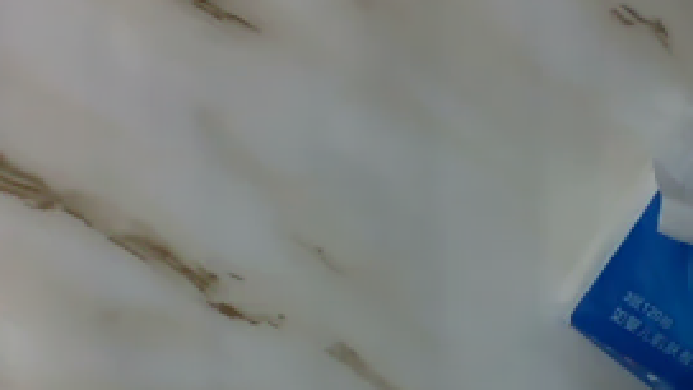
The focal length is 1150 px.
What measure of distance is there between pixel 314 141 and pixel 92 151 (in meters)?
0.080

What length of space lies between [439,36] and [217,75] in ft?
0.267

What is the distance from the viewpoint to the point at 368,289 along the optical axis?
417 millimetres

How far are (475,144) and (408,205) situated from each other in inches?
1.29

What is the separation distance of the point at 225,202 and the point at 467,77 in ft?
0.324

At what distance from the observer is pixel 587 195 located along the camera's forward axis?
0.415m

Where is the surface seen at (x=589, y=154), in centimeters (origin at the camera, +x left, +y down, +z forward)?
(-8.9, -1.5, 41.6)

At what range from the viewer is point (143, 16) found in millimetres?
429

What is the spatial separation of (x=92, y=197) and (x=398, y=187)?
110mm

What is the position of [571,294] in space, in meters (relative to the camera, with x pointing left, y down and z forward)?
(-0.082, 0.036, 0.412)

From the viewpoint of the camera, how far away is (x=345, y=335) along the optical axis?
416mm

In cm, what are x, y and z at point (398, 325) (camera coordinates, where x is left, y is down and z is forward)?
(-1.9, 4.7, 41.5)

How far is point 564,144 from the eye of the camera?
41.7 cm

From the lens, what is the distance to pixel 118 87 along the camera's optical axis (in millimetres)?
427

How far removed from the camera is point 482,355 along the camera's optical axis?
413 millimetres

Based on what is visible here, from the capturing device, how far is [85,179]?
1.396 ft

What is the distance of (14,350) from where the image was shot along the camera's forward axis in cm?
42.2

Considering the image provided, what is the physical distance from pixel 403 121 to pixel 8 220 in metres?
0.146
